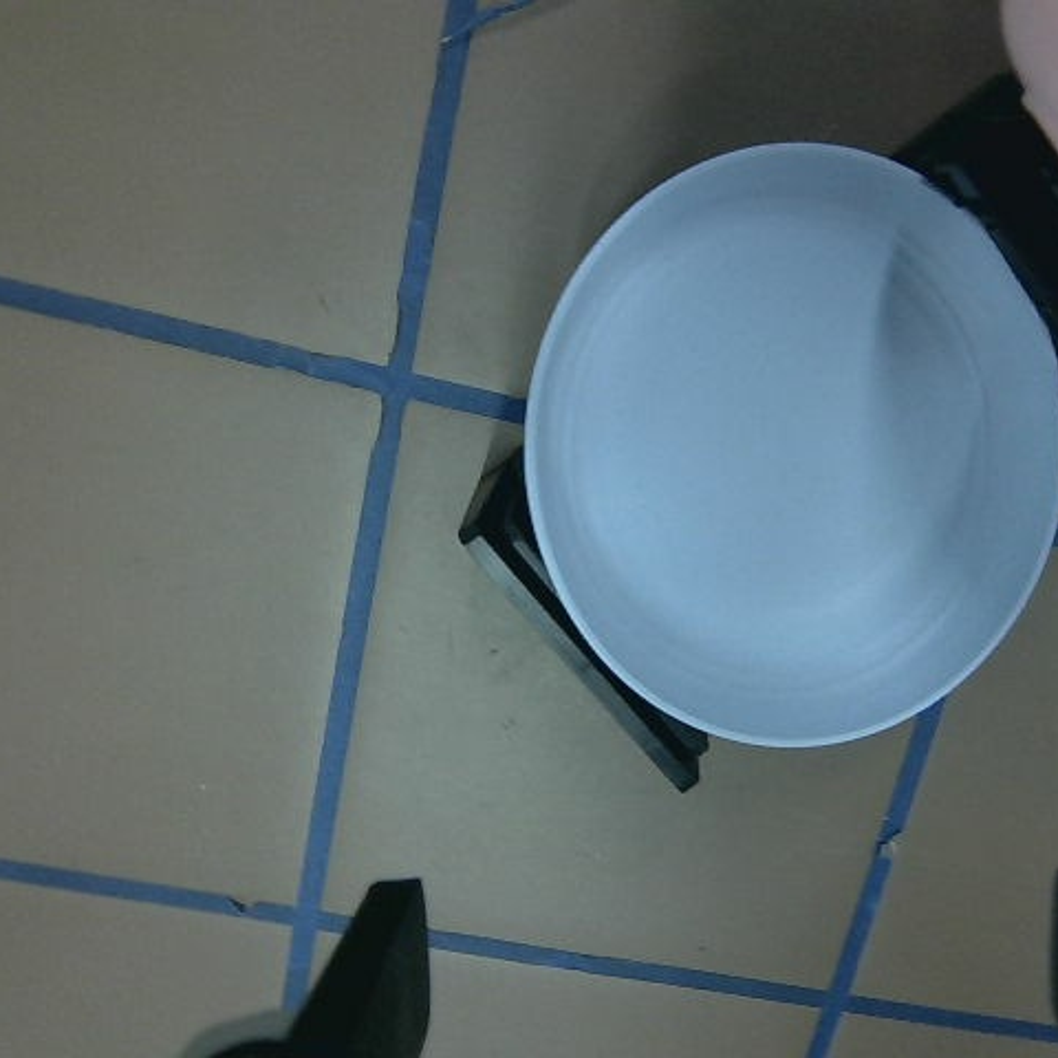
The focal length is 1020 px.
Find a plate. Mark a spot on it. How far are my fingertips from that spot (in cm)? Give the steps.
Where the fingertips would meet: pixel (731, 899), depth ≈ 16.0 cm
Plate: pixel (794, 446), depth ≈ 38.2 cm
Ahead = object depth − fingertip depth = 38.2 − 16.0 = 22.2 cm
Right of the fingertips ≈ 4.1 cm
Down from the fingertips ≈ -9.0 cm
Distance = √(ahead² + right² + down²) = √(22.2² + 4.1² + (-9.0)²) = 24.3 cm
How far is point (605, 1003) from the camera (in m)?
0.466
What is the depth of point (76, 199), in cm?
35.6
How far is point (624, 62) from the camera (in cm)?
35.9
